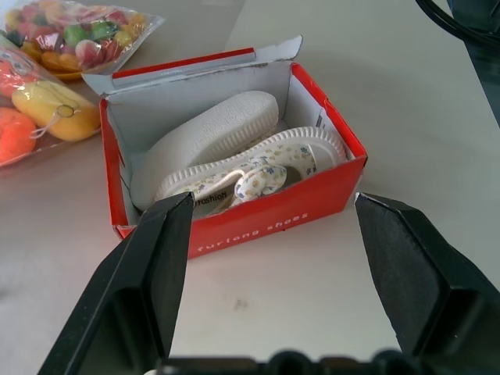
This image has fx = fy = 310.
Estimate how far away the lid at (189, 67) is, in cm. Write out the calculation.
Real span ≈ 18.9 cm
Edges: (90, 85), (299, 48)
Apparent span = √((299 − 90)² + (85 − 48)²) = 212 px
Distance from the camera = focal length × real span / apparent span = 310 × 18.9 / 212 = 27.6 cm
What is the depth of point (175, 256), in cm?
7.9
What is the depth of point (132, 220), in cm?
23.4
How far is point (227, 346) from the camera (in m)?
0.213
